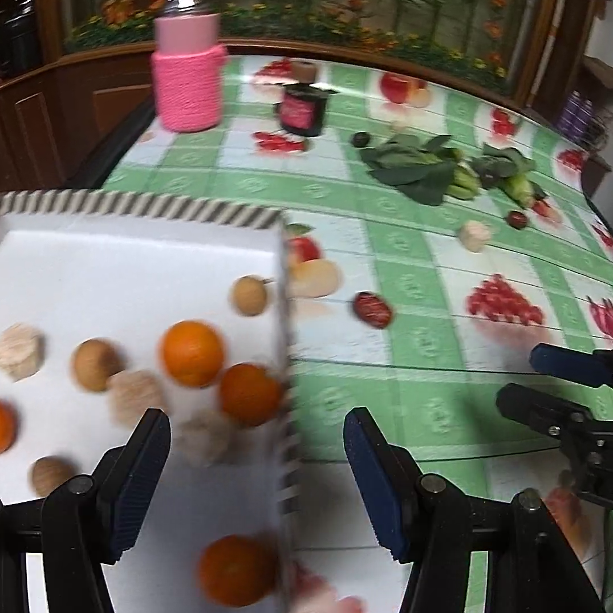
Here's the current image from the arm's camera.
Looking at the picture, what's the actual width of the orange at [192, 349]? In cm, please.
3.2 cm
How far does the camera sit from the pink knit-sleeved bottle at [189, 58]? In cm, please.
28.5 cm
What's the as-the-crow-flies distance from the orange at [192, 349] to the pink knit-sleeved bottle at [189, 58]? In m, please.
0.315 m
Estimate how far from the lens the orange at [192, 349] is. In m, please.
0.163 m
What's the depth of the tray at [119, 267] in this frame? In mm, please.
221 mm
